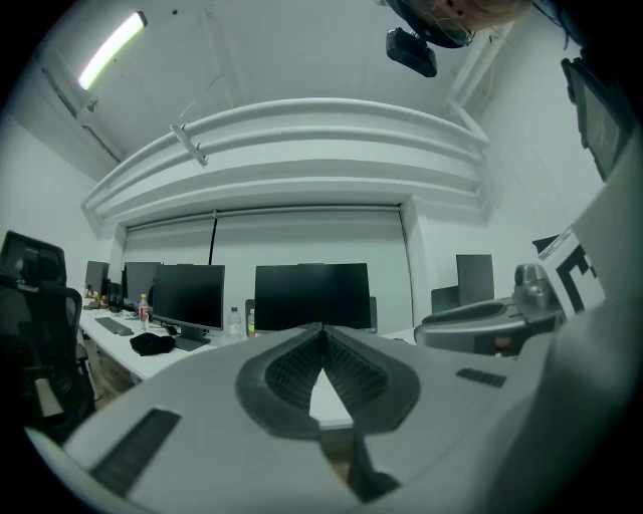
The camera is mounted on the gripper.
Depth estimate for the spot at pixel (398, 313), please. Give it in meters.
1.102 m
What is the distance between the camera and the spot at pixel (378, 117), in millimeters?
993 mm
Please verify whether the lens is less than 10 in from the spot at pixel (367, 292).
Nope
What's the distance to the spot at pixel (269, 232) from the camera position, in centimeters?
122.5 cm
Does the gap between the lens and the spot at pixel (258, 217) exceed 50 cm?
Yep
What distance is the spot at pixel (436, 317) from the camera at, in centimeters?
13.9 cm
